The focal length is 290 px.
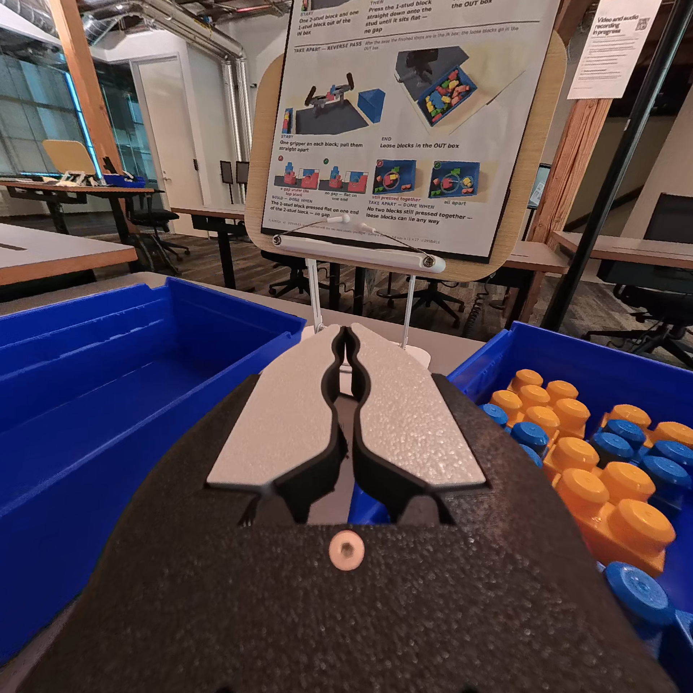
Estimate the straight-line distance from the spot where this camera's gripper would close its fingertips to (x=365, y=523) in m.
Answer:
0.117

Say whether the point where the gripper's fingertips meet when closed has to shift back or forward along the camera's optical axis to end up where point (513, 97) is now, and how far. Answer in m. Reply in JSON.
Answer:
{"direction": "forward", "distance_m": 0.127}

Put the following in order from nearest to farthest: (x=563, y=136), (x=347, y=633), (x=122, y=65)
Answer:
(x=347, y=633), (x=563, y=136), (x=122, y=65)

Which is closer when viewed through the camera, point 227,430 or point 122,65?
point 227,430

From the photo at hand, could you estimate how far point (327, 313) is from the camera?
598 millimetres

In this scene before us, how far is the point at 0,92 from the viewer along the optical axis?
4.341 meters

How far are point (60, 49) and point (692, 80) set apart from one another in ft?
29.030

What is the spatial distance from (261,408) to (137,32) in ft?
21.194

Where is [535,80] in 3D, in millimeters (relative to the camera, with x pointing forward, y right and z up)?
(264, 172, 241)

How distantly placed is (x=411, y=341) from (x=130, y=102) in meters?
6.852

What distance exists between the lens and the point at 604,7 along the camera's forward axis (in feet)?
5.258

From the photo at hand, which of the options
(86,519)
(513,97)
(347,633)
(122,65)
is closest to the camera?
(347,633)

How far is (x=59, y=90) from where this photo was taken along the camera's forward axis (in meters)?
4.805

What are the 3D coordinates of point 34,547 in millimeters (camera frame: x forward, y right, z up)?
(138, -148, -95)

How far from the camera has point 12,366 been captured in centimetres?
26.3

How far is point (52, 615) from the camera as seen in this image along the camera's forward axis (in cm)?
16.3

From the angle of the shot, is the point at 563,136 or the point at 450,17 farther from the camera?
the point at 563,136

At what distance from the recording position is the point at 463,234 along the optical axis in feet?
0.971

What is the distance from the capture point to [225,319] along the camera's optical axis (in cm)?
36.4

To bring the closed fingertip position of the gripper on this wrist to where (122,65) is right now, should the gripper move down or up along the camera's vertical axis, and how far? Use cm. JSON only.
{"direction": "up", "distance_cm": 433.8}

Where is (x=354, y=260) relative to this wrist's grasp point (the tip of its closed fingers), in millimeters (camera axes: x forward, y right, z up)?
(196, 10, 92)

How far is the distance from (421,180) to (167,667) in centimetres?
36.2

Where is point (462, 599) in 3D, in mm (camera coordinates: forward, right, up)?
(44, 18, -38)

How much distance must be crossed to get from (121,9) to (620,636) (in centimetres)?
533.8

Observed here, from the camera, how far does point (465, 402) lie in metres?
0.085

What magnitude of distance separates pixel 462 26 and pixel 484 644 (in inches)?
17.19
